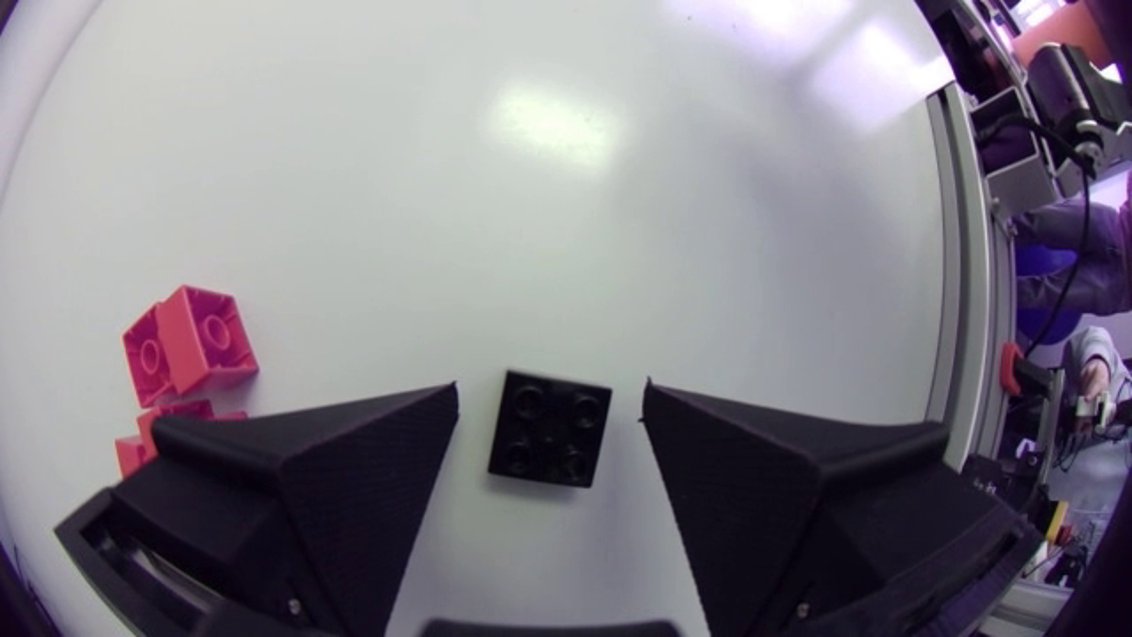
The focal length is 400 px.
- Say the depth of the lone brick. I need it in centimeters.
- 10.9 centimeters, roughly.
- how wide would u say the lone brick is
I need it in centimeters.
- Somewhere near 3.0 centimeters.
